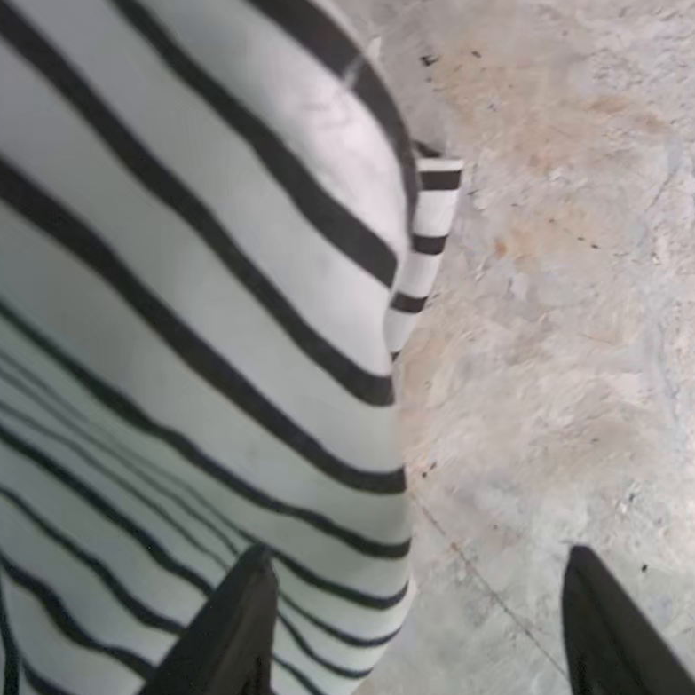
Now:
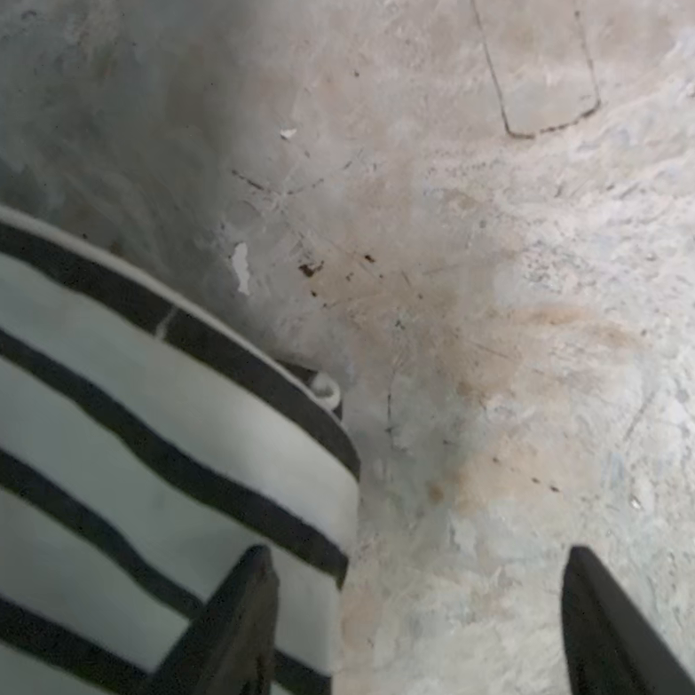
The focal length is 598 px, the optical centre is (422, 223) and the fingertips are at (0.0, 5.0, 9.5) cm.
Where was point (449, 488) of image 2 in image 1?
[512, 244]
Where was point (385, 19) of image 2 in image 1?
out of view
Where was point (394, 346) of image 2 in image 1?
[485, 125]
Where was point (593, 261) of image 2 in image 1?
[641, 65]
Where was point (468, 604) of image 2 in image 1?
[514, 347]
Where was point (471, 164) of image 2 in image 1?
out of view
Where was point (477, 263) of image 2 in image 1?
[557, 62]
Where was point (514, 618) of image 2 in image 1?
[550, 359]
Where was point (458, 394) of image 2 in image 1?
[529, 165]
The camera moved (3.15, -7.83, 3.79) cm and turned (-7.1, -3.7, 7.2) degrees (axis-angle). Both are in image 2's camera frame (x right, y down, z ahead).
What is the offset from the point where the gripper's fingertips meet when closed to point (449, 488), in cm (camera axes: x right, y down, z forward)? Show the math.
Match in image 1: (512, 244)
Lens distortion: small
With the camera's turn undone = (512, 244) rotated by (7.1, 3.7, -7.2) degrees = (550, 156)
Parallax in y = 156 - 488 = -332 px
Pixels from centre = 156 - 223 = -67 px
Depth = (focal length * move down - pixels from centre * move ahead) / parallax = (598 * (-7.83) - (-67) * 3.79) / (-332) = (-4682.34 - (-253.93)) / (-332) = -4428.41 / (-332) = 13.3 cm
Right of the camera: about 0.6 cm
Down from the camera: about 5.5 cm
Offset = (right, down, depth) - fingertips = (0.6, 5.5, 13.3) - (0.0, 5.0, 9.5) = (0.6, 0.5, 3.8) cm
Between the fingers? no
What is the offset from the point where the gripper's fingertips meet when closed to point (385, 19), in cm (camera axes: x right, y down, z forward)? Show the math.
Match in image 1: out of view, so can't triangulate
Depth by eye: about 11.9 cm
Right of the camera: about -0.7 cm
Down from the camera: about -3.8 cm
Offset = (right, down, depth) - fingertips = (-0.7, -3.8, 11.9) - (0.0, 5.0, 9.5) = (-0.7, -8.8, 2.4) cm
Between the fingers? no
